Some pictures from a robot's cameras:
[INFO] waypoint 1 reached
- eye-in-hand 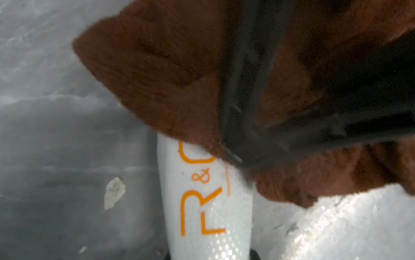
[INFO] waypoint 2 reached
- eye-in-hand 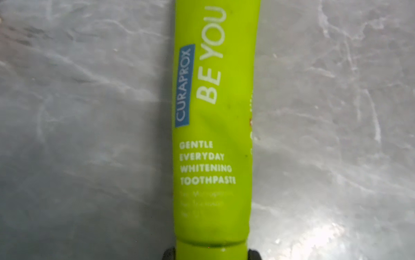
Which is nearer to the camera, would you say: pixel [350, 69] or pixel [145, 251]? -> Pixel [145, 251]
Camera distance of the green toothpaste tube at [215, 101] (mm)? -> 91 mm
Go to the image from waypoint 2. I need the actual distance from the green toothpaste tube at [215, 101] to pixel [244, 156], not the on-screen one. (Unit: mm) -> 23 mm
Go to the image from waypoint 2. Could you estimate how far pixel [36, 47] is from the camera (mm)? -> 109 mm
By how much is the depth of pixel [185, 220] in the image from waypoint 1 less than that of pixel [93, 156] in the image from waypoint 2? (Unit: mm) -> 22 mm
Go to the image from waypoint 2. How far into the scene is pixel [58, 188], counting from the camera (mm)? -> 102 mm
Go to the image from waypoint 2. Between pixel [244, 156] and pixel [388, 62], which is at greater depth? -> Pixel [388, 62]
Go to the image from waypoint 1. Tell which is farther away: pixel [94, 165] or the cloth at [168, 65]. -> Pixel [94, 165]
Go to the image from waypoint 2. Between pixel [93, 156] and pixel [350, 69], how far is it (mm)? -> 135 mm
